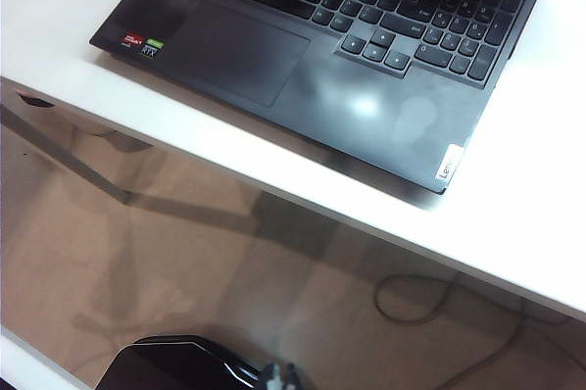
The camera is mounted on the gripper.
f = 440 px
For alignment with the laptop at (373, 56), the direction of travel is right.
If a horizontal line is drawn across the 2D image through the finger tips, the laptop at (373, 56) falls above it.
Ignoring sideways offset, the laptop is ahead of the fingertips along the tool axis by 32.9 cm.
